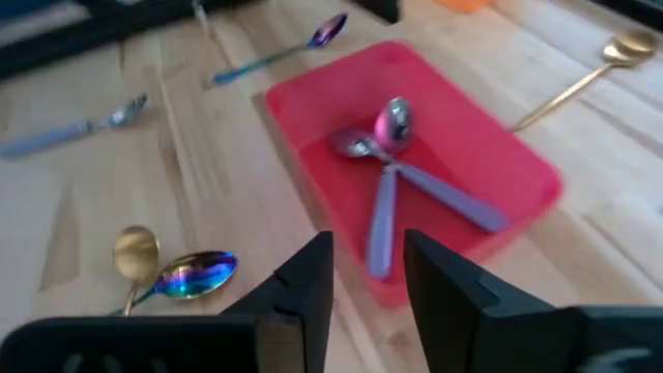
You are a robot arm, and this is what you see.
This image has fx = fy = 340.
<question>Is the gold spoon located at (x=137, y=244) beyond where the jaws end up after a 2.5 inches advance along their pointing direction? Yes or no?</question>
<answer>Yes</answer>
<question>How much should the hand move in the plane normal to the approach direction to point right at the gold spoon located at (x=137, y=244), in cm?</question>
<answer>Left: 15.8 centimetres, then down: 6.9 centimetres</answer>
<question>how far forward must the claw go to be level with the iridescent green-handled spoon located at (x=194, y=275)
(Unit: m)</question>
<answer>0.103 metres</answer>
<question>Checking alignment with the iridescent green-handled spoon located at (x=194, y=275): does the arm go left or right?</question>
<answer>Left</answer>
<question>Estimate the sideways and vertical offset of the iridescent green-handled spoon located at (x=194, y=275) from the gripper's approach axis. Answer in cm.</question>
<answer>Left: 11.2 centimetres, then down: 8.5 centimetres</answer>
